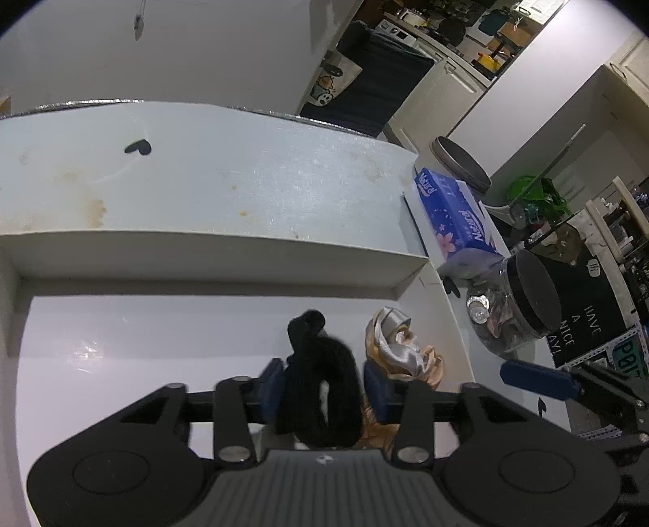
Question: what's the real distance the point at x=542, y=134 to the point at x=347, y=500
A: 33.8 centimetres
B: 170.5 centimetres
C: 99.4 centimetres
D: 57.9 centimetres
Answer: B

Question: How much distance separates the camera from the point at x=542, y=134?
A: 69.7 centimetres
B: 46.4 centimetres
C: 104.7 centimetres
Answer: C

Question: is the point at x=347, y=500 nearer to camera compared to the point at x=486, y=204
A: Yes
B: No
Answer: A

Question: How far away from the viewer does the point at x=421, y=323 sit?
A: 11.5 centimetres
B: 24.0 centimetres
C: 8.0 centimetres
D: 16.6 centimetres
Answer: B

